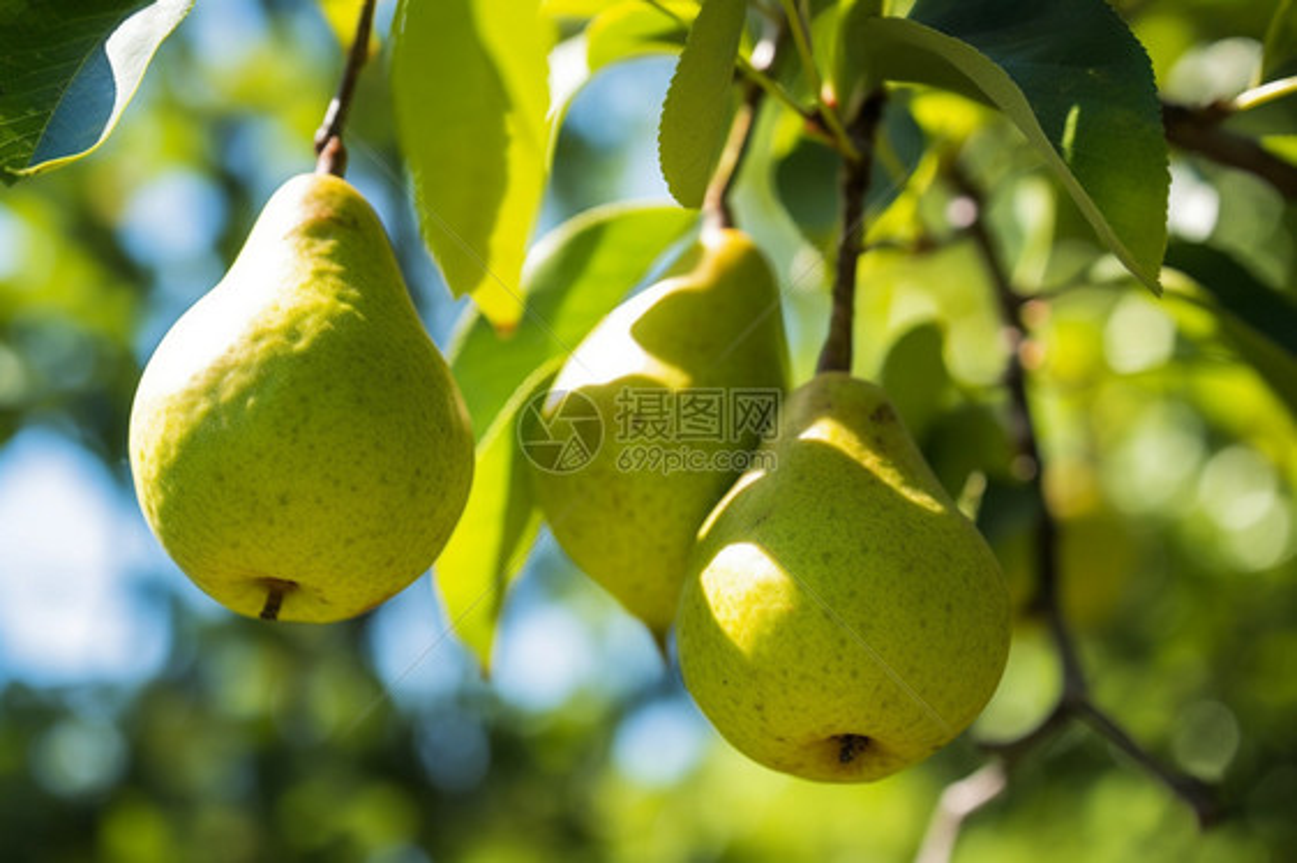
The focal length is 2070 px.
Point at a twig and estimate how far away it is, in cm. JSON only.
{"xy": [852, 236], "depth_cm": 46.5}
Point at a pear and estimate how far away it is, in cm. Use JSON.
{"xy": [301, 421], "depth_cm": 39.3}
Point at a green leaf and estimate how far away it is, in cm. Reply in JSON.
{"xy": [492, 527], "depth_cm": 50.1}
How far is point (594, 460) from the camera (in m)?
0.459
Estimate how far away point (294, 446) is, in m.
0.391
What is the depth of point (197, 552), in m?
0.402
